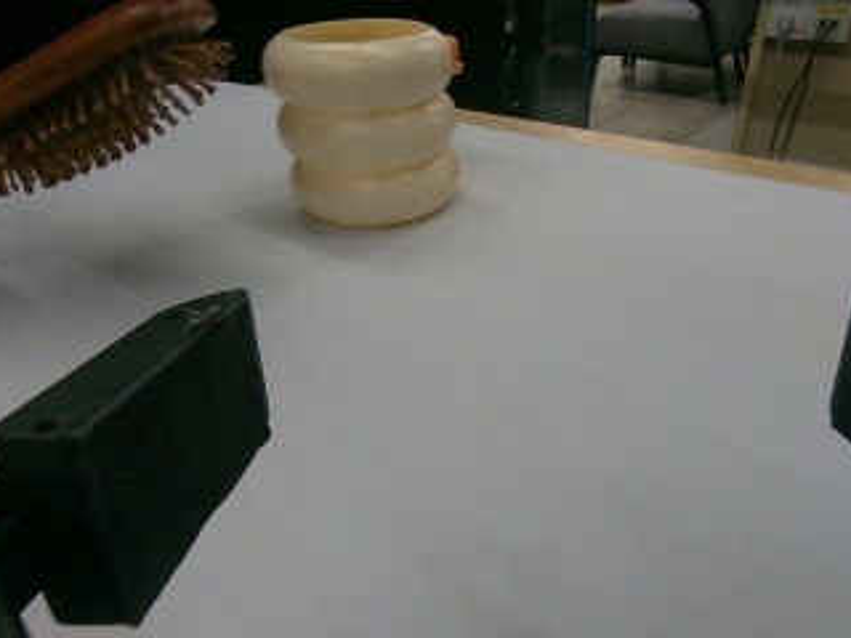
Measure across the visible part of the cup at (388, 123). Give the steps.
True size ≈ 9.8 cm
Edges: (277, 123), (456, 123)
Size in pixels = 456 − 277 = 179 px
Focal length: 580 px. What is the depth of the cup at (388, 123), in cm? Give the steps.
Depth = focal length × true size / size in pixels = 580 × 9.8 / 179 = 31.8 cm
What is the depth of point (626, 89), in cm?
344.7
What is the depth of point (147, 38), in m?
0.230
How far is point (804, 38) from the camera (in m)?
1.306
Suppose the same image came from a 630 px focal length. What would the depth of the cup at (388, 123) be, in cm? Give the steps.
Depth = focal length × true size / size in pixels = 630 × 9.8 / 179 = 34.5 cm
